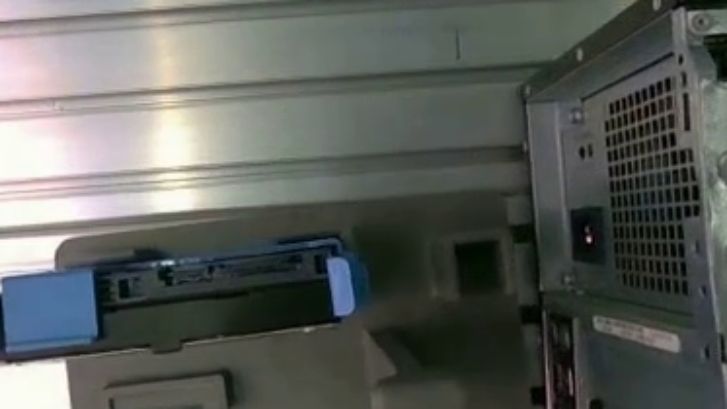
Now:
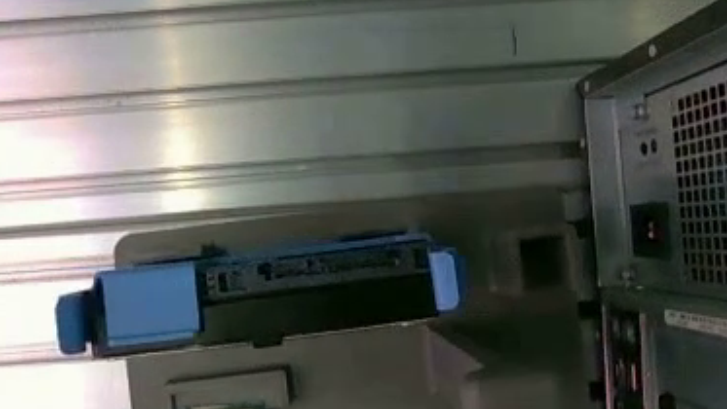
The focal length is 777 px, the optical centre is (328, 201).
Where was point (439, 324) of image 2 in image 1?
[376, 329]
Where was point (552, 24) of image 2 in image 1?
[496, 27]
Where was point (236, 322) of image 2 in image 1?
[138, 327]
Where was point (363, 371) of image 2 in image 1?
[303, 375]
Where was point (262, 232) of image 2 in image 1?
[203, 236]
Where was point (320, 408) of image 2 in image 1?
out of view
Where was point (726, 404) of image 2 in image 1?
out of view
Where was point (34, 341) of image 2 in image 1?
out of view
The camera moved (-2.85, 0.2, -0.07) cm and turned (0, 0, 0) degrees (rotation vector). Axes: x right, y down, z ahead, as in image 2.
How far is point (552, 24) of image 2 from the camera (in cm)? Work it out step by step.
Same point in image 1: (496, 27)
Lens distortion: small
With the camera's turn undone = (496, 27) rotated by (0, 0, 0) degrees = (496, 27)
Parallax in x = 496 - 552 = -56 px
Pixels from centre = 496 - 328 = 168 px
Depth = (focal length * move right - pixels from centre * move ahead) / parallax = (777 * (-2.85) - 168 * (-0.07)) / (-56) = (-2214.45 - (-11.76)) / (-56) = -2202.69 / (-56) = 39.3 cm
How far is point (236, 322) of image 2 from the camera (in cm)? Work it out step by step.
Same point in image 1: (138, 327)
Lens distortion: small
With the camera's turn undone = (138, 327) rotated by (0, 0, 0) degrees = (138, 327)
Parallax in x = 138 - 236 = -98 px
Pixels from centre = 138 - 328 = -190 px
Depth = (focal length * move right - pixels from centre * move ahead) / parallax = (777 * (-2.85) - (-190) * (-0.07)) / (-98) = (-2214.45 - 13.3) / (-98) = -2227.75 / (-98) = 22.7 cm
